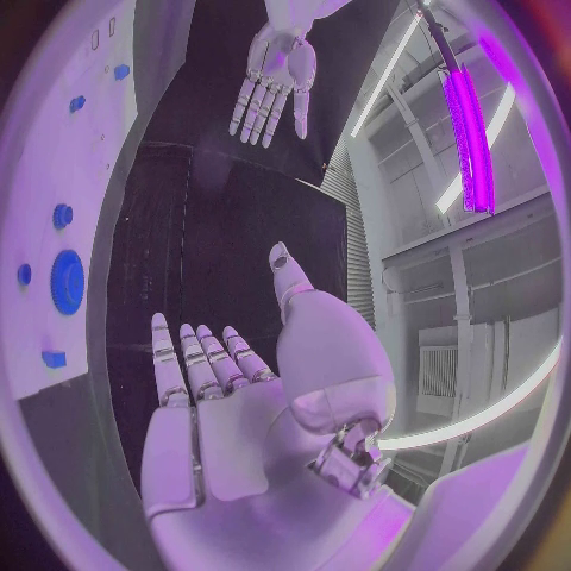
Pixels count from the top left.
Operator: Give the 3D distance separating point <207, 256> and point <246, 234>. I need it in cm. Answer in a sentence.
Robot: The segment joining point <207, 256> and point <246, 234> has a length of 23.0 centimeters.
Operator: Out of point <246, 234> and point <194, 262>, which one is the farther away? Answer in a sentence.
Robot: Ranking point <246, 234> and point <194, 262> by depth, the farther comes out as point <246, 234>.
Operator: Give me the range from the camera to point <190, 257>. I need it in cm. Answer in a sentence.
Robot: Point <190, 257> sits 69.7 centimeters from the camera.
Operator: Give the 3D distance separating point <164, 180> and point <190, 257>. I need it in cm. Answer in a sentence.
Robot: The distance from point <164, 180> to point <190, 257> is 34.9 centimeters.
